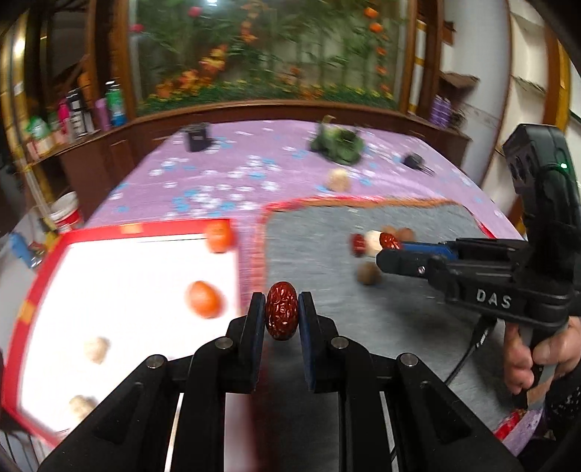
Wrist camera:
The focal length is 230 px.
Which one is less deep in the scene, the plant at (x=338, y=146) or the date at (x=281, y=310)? Closer: the date
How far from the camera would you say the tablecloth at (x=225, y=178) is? Maybe 39 cm.
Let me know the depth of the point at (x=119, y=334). The point at (x=119, y=334) sits about 15 cm away.
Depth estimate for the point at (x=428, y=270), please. The depth is 13 cm.
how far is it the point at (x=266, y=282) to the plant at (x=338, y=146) Around 36 cm, point to point.
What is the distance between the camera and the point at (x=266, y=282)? Close to 22 cm.
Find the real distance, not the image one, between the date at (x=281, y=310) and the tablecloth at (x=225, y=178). roughly 33 cm
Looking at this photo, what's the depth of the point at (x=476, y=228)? 31 cm, roughly.
